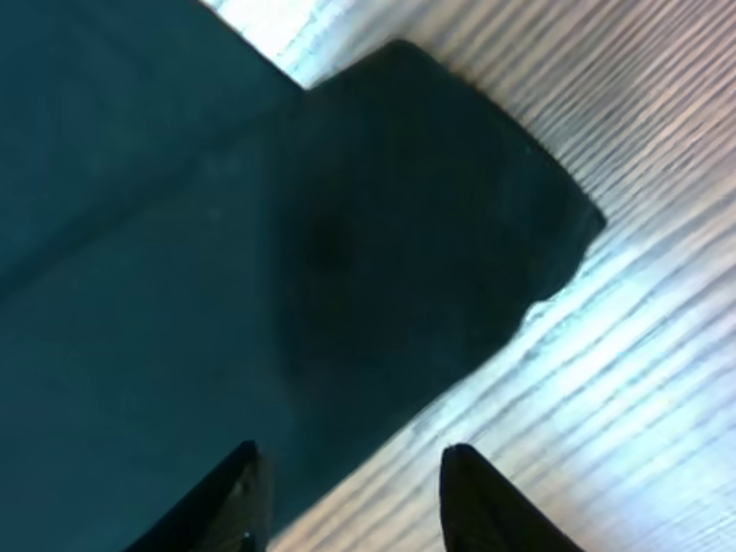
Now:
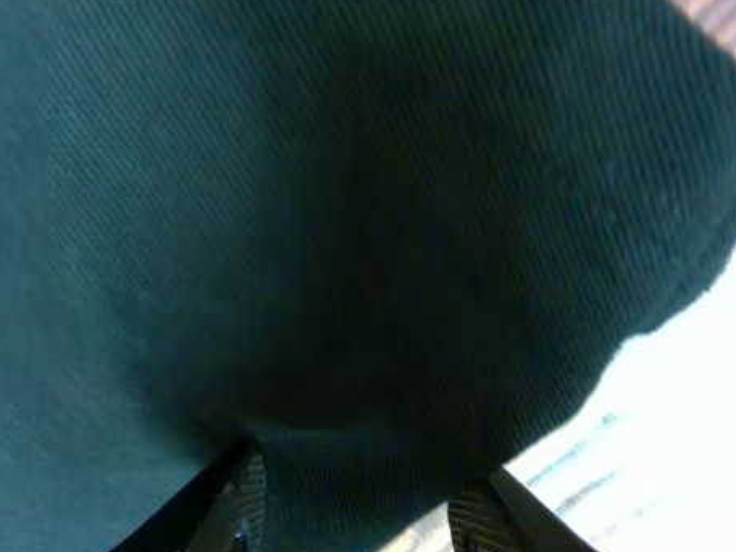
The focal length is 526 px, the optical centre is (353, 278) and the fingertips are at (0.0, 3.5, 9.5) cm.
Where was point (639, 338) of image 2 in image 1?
[539, 302]
